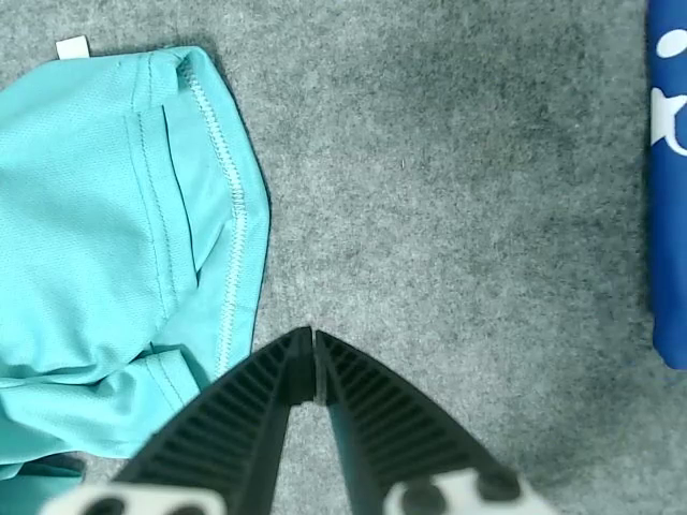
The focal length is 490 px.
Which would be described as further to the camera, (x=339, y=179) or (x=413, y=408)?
(x=339, y=179)

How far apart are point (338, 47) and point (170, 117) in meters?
0.070

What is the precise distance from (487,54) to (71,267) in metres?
0.182

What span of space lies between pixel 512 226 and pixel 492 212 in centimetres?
1.1

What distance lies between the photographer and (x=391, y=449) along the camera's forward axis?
3.41 inches

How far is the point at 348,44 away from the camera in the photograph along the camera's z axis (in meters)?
0.183

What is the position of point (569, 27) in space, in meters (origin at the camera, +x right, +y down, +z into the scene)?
(0.087, -0.083, 0.180)

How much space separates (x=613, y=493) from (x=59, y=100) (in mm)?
331

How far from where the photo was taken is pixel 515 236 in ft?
0.694

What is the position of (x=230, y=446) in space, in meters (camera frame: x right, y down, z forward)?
(-0.019, 0.035, 0.088)

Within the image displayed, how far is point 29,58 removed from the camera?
186 millimetres

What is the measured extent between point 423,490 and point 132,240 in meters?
0.164

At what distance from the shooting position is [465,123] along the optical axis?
7.62 inches

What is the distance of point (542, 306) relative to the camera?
0.736 feet

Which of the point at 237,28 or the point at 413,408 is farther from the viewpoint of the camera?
the point at 237,28

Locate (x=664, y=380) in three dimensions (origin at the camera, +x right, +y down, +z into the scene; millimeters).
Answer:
(162, 62, 240)

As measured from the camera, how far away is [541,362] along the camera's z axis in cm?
23.6

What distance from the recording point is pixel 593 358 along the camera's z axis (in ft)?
0.772

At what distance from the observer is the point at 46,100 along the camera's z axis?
0.185 m

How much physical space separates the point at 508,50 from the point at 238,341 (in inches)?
6.35

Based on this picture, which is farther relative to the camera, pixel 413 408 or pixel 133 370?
pixel 133 370
